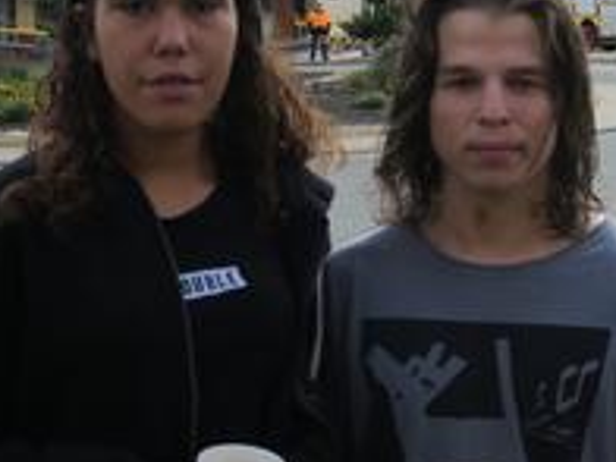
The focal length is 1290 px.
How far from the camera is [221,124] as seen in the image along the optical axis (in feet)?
6.54

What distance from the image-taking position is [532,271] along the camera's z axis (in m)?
1.79

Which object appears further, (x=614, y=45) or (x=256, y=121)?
(x=614, y=45)

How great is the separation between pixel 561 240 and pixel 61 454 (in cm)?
74

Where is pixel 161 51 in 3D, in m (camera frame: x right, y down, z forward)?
(-0.20, -0.25, 1.83)

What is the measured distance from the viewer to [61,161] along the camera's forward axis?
182 centimetres

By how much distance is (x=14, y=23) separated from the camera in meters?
45.1

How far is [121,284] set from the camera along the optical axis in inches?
70.1

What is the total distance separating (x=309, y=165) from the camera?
2159mm

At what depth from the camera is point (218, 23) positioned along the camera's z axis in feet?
6.13

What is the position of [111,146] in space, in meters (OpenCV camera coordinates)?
(-0.28, -0.12, 1.90)

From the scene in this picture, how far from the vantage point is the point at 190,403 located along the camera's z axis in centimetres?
181

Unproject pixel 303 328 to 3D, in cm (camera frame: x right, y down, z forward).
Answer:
(0, 14, 191)

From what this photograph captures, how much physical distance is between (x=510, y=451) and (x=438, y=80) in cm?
53

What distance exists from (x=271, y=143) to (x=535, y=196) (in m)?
0.42

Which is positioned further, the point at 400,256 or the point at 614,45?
the point at 614,45

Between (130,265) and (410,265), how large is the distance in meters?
0.39

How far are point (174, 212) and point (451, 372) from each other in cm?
45

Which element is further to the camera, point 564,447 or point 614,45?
point 614,45

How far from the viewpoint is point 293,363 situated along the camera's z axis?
6.23ft

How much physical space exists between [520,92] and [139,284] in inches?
23.1
